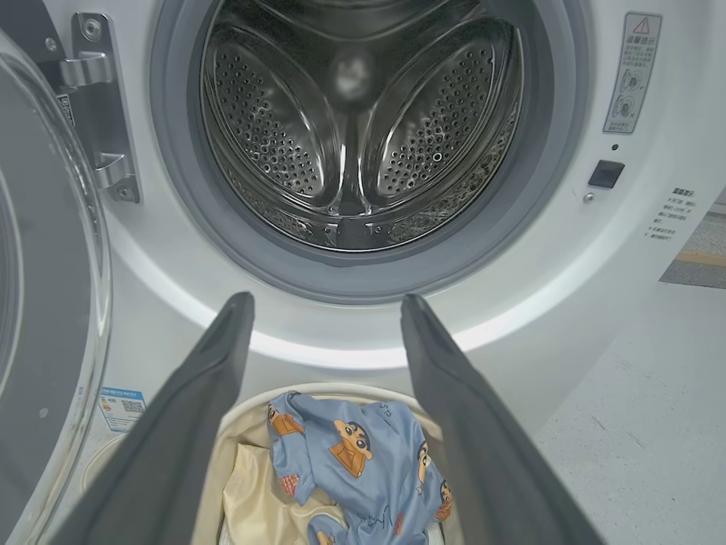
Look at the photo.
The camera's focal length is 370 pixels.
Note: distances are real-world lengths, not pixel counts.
* **Euclidean the point at (671, 35)–the point at (147, 233):** 0.443 m
* **the point at (147, 233) observed depth:** 0.338 m
* **estimated depth of the point at (225, 249):** 0.352 m
* **the point at (560, 121) or the point at (535, 232) nearer camera:** The point at (560, 121)
* **the point at (582, 158) depth from viewpoint:** 0.309 m
* **the point at (661, 80) z-depth:** 0.269 m
* **the point at (671, 35) distance to camera:** 0.249 m
* **true distance the point at (535, 232) to the point at (582, 158):** 0.074 m
